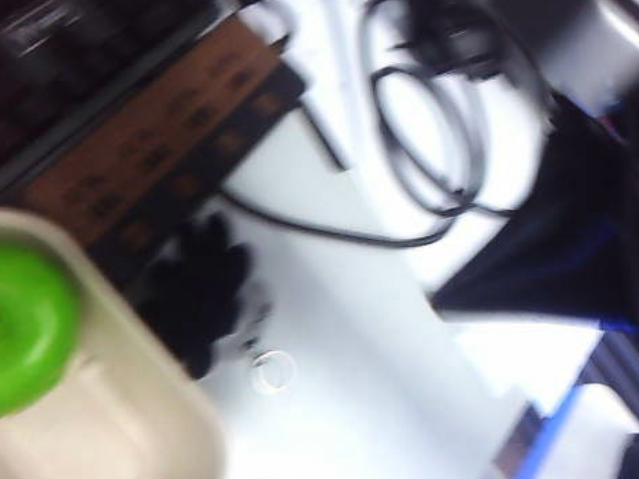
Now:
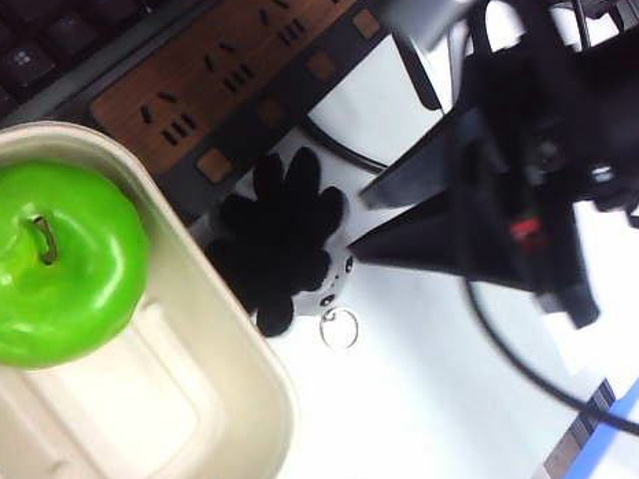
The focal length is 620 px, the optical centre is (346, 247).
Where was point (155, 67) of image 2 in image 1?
[79, 156]
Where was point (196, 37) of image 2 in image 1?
[115, 127]
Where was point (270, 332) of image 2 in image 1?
[198, 376]
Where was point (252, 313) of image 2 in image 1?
[184, 361]
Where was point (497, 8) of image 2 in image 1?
[395, 76]
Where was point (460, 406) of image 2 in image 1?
[394, 432]
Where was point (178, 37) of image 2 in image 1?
[99, 129]
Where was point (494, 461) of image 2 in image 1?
out of view
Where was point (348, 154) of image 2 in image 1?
[267, 213]
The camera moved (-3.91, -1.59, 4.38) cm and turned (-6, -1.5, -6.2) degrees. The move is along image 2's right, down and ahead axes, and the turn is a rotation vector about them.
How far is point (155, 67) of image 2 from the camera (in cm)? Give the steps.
Same point in image 1: (79, 156)
Lens distortion: small
Without the rotation = (79, 156) rotated by (6, 1.5, 6.2) degrees = (107, 62)
Parallax in x = 107 - 155 = -48 px
Pixels from centre = 107 - 346 = -239 px
Depth = (focal length * move right - pixels from centre * move ahead) / parallax = (620 * (-3.91) - (-239) * 4.38) / (-48) = (-2424.2 - (-1046.82)) / (-48) = -1377.38 / (-48) = 28.7 cm
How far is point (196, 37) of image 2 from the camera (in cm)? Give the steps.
Same point in image 1: (115, 127)
Lens distortion: small
Without the rotation = (115, 127) rotated by (6, 1.5, 6.2) degrees = (145, 35)
Parallax in x = 145 - 196 = -51 px
Pixels from centre = 145 - 346 = -201 px
Depth = (focal length * move right - pixels from centre * move ahead) / parallax = (620 * (-3.91) - (-201) * 4.38) / (-51) = (-2424.2 - (-880.38)) / (-51) = -1543.82 / (-51) = 30.3 cm
